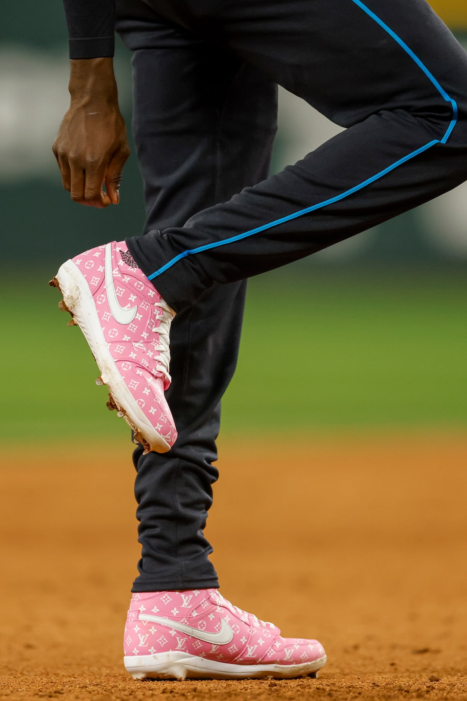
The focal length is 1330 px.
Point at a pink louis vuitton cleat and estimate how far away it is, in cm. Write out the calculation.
Position in the image: (123, 336)
Edge pixels: (91, 249), (165, 451)
Size in pixels = √((165 − 91)² + (451 − 249)²) = 215 px
True size ≈ 29.5 cm
Depth = focal length × true size / size in pixels = 1330 × 29.5 / 215 = 182.5 cm
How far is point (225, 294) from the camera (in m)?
2.076
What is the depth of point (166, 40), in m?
2.016
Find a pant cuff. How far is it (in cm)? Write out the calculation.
Position in the image: (173, 585)
Edge pixels: (132, 586), (218, 583)
Size in pixels = √((218 − 132)² + (586 − 583)²) = 86 px
True size ≈ 13.1 cm
Depth = focal length × true size / size in pixels = 1330 × 13.1 / 86 = 202.6 cm
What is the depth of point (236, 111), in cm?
204.2
